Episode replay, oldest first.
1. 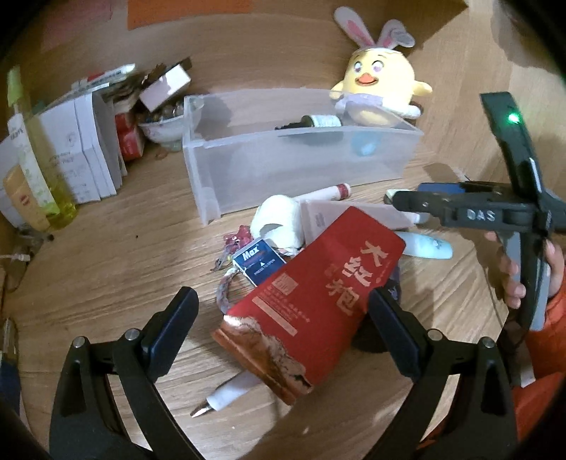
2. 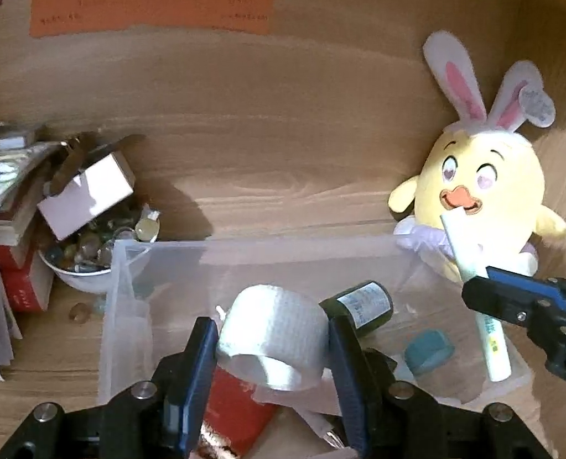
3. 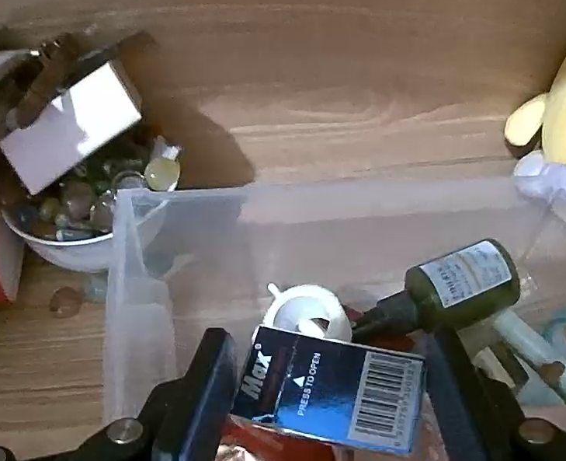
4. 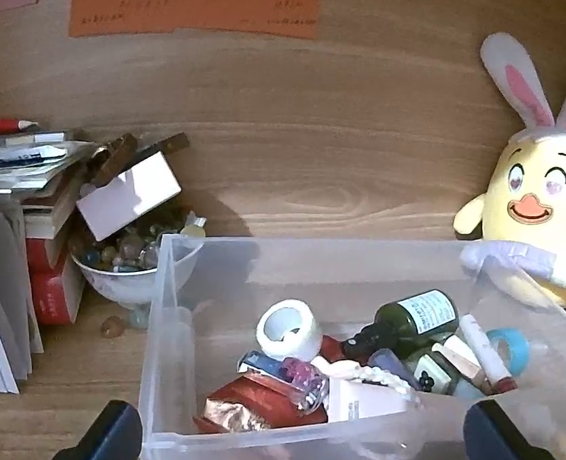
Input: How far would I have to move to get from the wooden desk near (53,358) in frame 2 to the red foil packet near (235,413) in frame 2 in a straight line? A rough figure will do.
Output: The wooden desk near (53,358) in frame 2 and the red foil packet near (235,413) in frame 2 sit about 0.15 meters from each other.
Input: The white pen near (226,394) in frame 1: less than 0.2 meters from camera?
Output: yes
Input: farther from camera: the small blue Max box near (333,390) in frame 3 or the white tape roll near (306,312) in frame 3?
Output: In terms of distance to the camera, between the small blue Max box near (333,390) in frame 3 and the white tape roll near (306,312) in frame 3 the larger belongs to the white tape roll.
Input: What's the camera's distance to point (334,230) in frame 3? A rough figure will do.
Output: Point (334,230) in frame 3 lies at roughly 0.25 meters from the camera.
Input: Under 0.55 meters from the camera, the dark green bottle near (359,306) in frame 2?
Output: yes
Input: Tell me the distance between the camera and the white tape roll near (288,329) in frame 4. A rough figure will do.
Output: The white tape roll near (288,329) in frame 4 appears at a camera distance of 0.26 meters.
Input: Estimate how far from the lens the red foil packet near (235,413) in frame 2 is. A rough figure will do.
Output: The red foil packet near (235,413) in frame 2 has a depth from the camera of 0.18 meters.
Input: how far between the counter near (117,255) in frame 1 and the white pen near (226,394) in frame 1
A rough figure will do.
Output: The estimated distance from the white pen near (226,394) in frame 1 to the counter near (117,255) in frame 1 is 0.15 meters.
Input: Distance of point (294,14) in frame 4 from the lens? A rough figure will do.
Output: Measured from the camera, point (294,14) in frame 4 is 0.32 meters away.
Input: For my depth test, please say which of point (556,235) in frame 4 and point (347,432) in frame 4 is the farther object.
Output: Comparing how far point (556,235) in frame 4 and point (347,432) in frame 4 are from the camera, the farther is point (556,235) in frame 4.
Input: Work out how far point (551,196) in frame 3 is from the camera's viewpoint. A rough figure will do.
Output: The z-distance from the camera to point (551,196) in frame 3 is 0.27 meters.
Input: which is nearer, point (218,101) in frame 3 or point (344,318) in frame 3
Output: Of point (218,101) in frame 3 and point (344,318) in frame 3, nearest the camera position is point (344,318) in frame 3.
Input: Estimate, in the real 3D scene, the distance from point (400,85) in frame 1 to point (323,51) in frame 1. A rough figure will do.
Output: The estimated distance from point (323,51) in frame 1 to point (400,85) in frame 1 is 0.17 meters.
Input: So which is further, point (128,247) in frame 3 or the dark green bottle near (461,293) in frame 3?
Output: Between point (128,247) in frame 3 and the dark green bottle near (461,293) in frame 3, the more distant from the lens is the dark green bottle near (461,293) in frame 3.
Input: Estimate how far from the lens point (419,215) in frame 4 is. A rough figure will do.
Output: The distance from the camera to point (419,215) in frame 4 is 0.44 meters.
